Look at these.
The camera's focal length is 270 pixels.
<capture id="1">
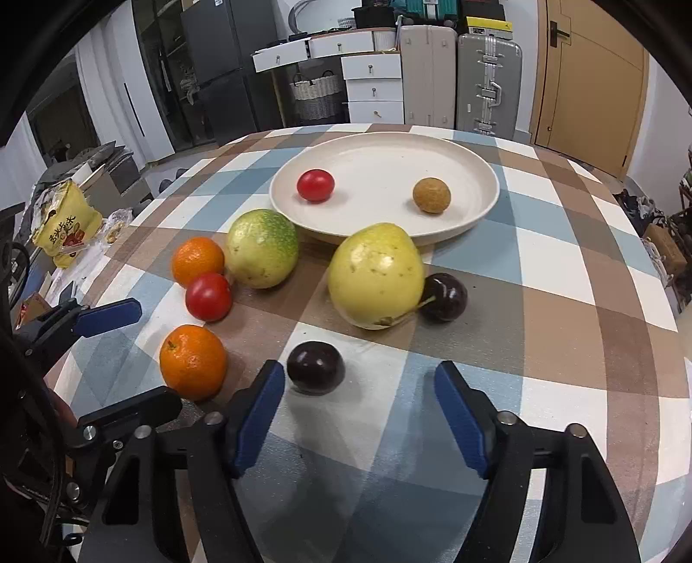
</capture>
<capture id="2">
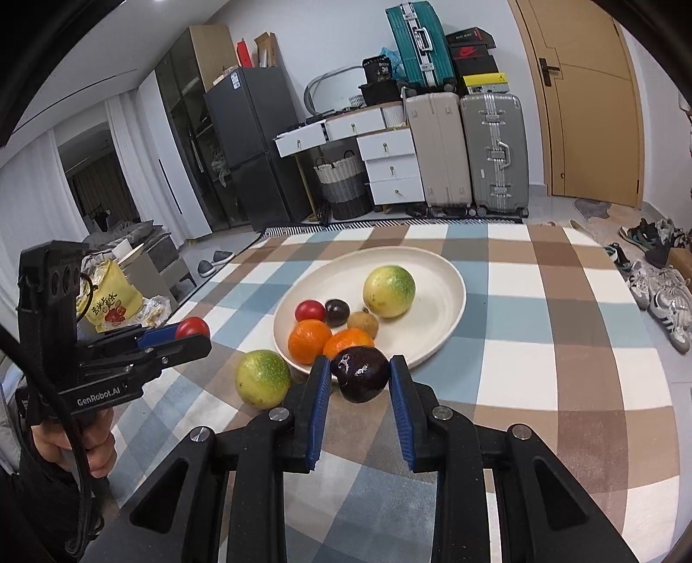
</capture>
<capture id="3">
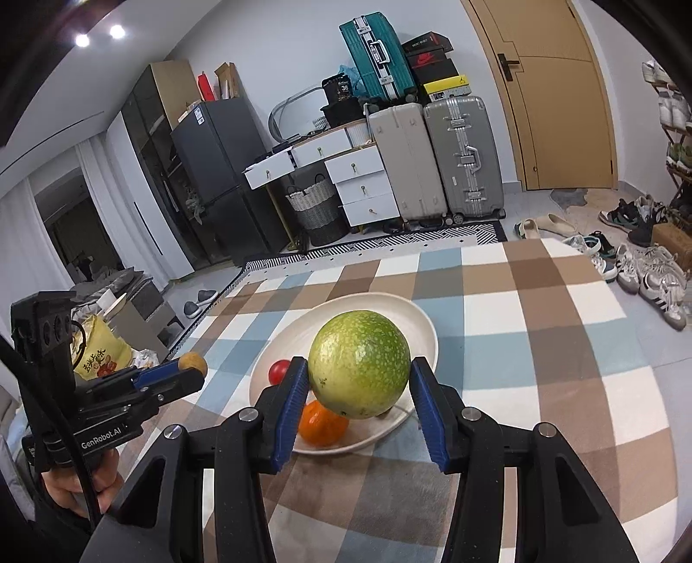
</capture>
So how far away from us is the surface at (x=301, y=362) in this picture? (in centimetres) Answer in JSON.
{"value_cm": 11.3}
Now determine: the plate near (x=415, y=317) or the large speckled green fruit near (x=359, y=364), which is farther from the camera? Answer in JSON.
{"value": "plate"}
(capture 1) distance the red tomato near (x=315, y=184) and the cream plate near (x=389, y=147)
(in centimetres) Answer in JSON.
{"value_cm": 13.1}
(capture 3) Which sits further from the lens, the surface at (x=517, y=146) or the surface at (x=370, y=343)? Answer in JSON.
{"value": "surface at (x=517, y=146)"}
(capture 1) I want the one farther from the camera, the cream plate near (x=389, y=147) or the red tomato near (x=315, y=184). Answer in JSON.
{"value": "cream plate"}
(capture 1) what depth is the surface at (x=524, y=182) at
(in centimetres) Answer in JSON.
{"value_cm": 25.3}
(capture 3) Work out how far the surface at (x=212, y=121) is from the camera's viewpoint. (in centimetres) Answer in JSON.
{"value_cm": 151.6}
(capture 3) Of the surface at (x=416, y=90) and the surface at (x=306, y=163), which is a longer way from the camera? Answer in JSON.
{"value": "surface at (x=306, y=163)"}
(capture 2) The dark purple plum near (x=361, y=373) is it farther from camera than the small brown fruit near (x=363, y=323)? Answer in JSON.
{"value": false}
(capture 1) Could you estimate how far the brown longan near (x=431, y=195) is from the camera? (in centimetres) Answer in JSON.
{"value_cm": 20.1}
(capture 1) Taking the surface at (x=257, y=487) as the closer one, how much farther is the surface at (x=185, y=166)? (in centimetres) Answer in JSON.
{"value_cm": 176.7}
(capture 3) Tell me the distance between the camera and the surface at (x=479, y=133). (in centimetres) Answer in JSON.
{"value_cm": 118.3}
